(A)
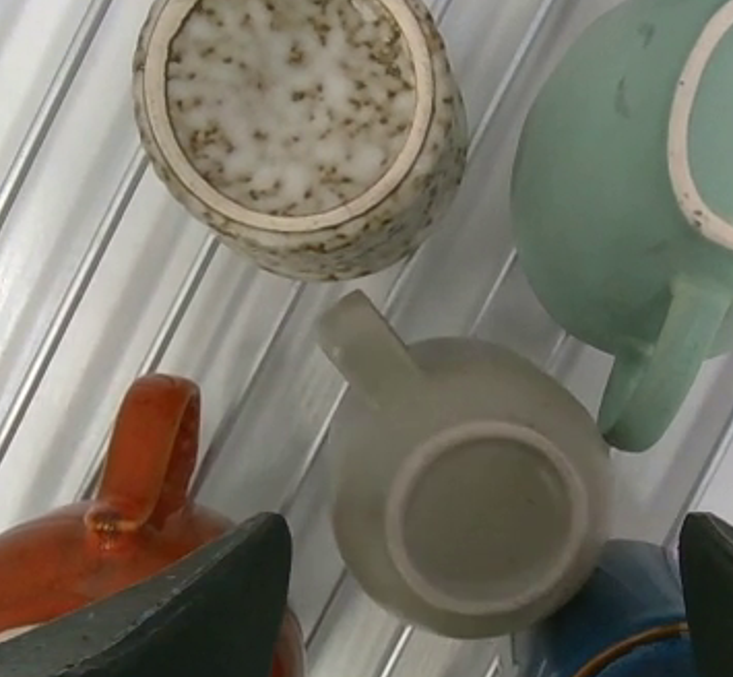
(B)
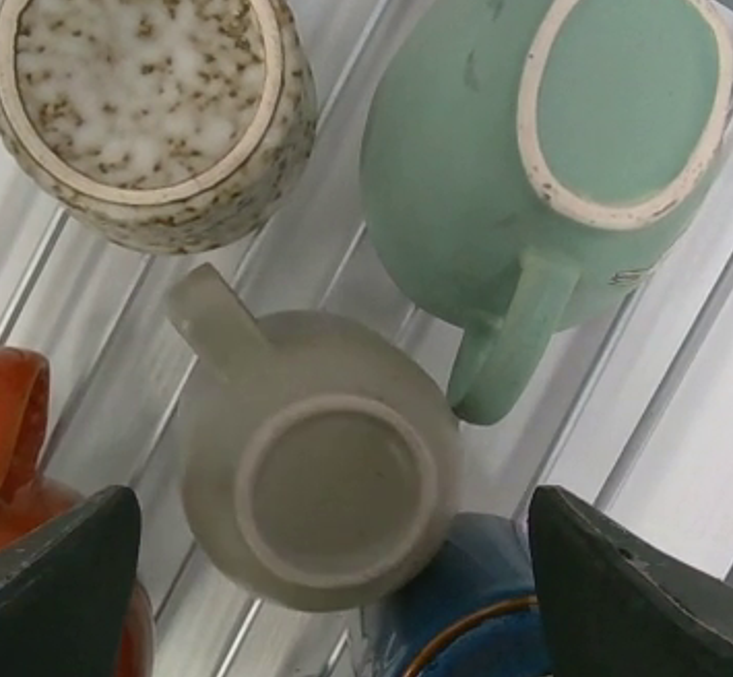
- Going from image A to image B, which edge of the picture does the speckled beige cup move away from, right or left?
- right
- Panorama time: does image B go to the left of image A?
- no
